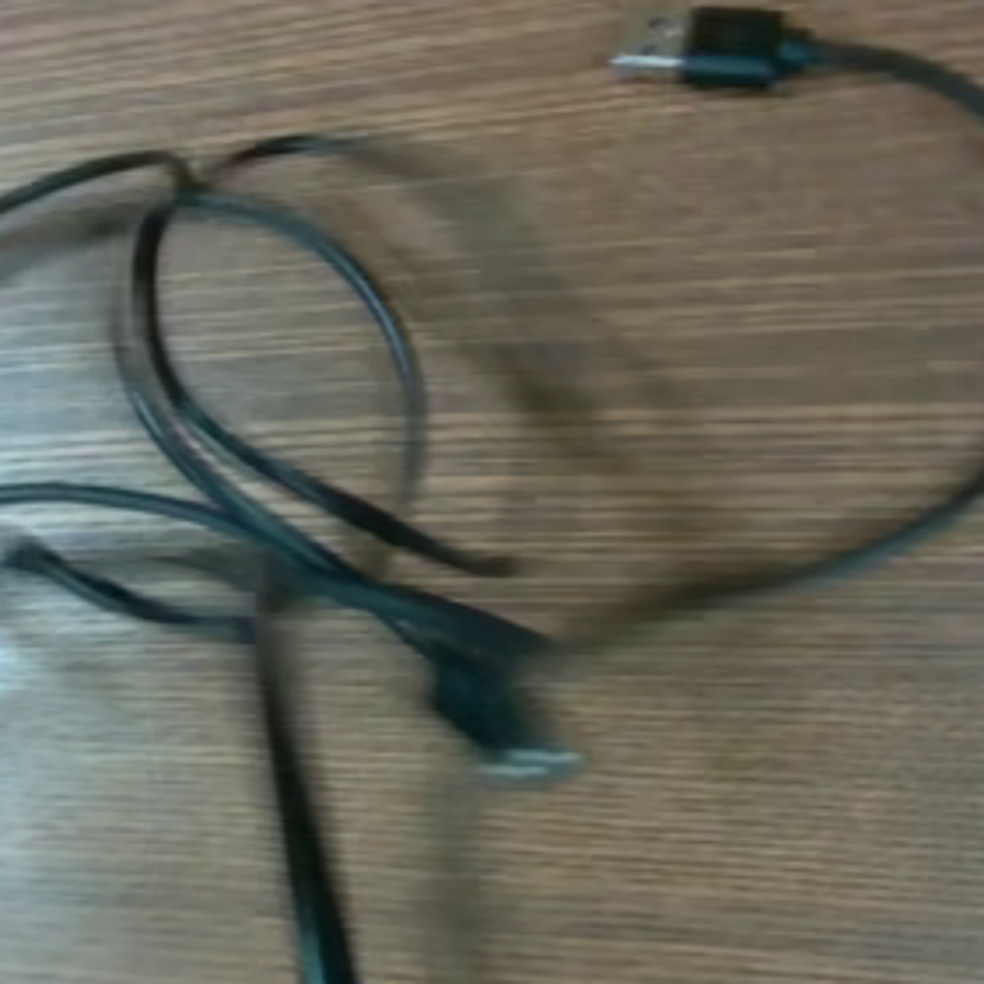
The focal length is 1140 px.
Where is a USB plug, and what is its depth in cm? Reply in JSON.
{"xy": [737, 64], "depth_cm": 20.7}
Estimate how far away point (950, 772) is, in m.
0.200
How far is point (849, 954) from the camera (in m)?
0.203
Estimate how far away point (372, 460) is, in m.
0.228
